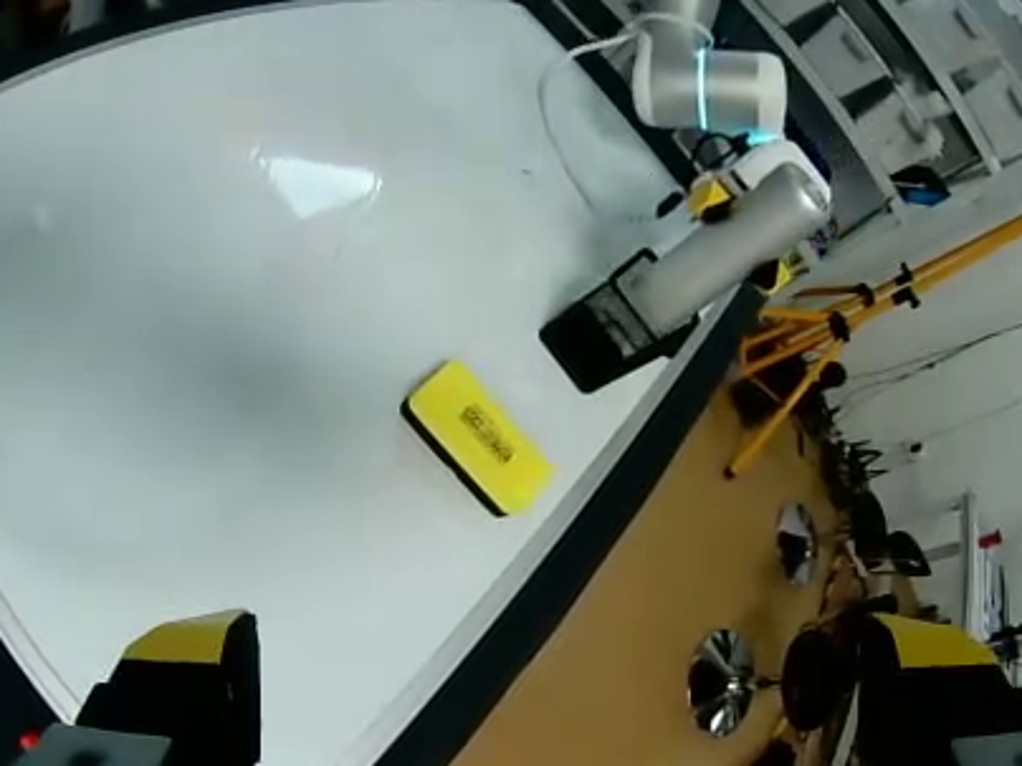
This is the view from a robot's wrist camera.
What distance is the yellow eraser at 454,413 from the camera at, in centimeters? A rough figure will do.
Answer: About 35 centimeters
